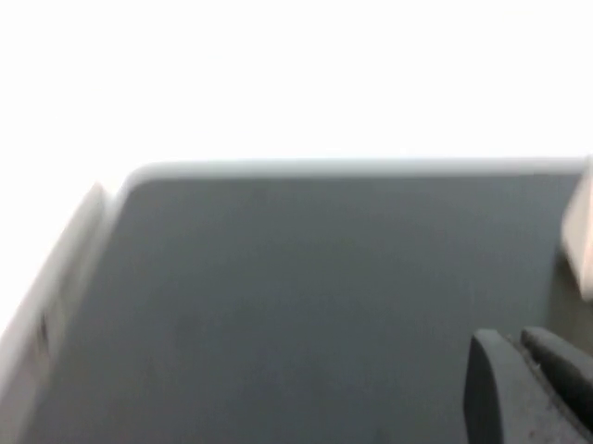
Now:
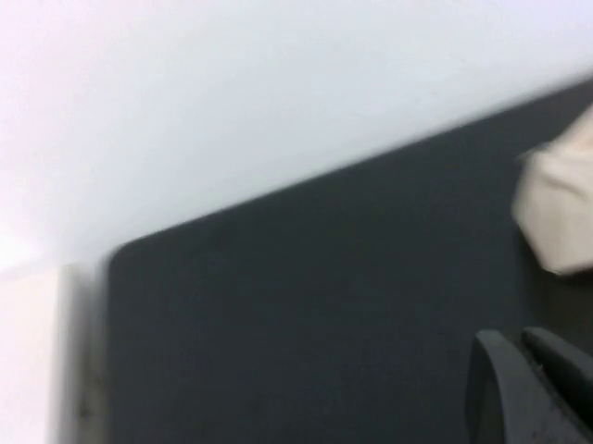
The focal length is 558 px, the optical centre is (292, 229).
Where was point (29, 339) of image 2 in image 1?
[32, 222]
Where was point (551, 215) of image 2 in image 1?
out of view
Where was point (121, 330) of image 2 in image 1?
[128, 237]
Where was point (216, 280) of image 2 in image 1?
[237, 225]
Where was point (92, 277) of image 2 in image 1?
[110, 203]
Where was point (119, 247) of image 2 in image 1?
[147, 180]
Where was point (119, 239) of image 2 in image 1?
[153, 173]
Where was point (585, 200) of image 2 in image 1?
out of view
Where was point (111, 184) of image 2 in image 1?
[171, 111]
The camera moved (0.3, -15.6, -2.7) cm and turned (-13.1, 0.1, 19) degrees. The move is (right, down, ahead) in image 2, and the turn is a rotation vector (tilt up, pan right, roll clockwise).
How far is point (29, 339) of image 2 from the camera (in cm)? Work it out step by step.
Same point in image 1: (32, 222)
Lens distortion: small
Without the rotation = (32, 222) rotated by (13.1, -0.1, -19) degrees = (19, 182)
Parallax in y = 182 - 339 = -157 px
Pixels from centre = 182 - 229 = -47 px
Depth = (focal length × move down - pixels from centre × move ahead) / parallax = (558 × (-15.6) - (-47) × (-2.7)) / (-157) = (-8704.8 - 126.9) / (-157) = -8831.7 / (-157) = 56.3 cm
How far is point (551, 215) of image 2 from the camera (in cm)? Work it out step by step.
Same point in image 1: out of view, so can't triangulate
Depth by eye ≈ 42.2 cm
